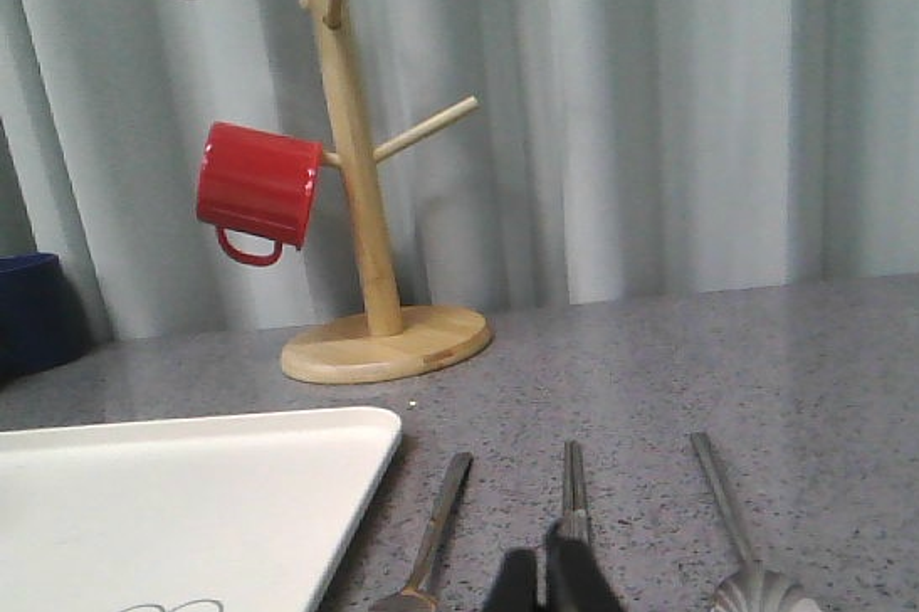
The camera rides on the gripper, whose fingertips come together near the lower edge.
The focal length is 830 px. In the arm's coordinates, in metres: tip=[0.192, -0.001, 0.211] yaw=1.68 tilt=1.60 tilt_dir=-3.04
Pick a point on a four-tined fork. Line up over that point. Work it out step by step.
Four-tined fork: at (412, 604)
Spot straight below the gripper: below the picture
Offset right in the picture ≈ -0.054 m
Offset up in the picture ≈ 0.137 m
Picture right, in the arm's axes = (cos(yaw), sin(yaw)) = (cos(1.68), sin(1.68)) = (-0.109, 0.994)
Picture up, in the arm's axes = (-sin(yaw), cos(yaw)) = (-0.994, -0.109)
Move = offset right · picture right + offset up · picture up = -0.054 · (-0.109, 0.994) + 0.137 · (-0.994, -0.109) = (-0.130, -0.069) m
Target = tip + move = (0.192, -0.001) + (-0.130, -0.069) = (0.062, -0.070) m
Distance to move = √((-0.130)² + (-0.069)²) = 0.147 m
Lined up before the move (within 0.02 m)? 0.147 ≥ 0.02, so no
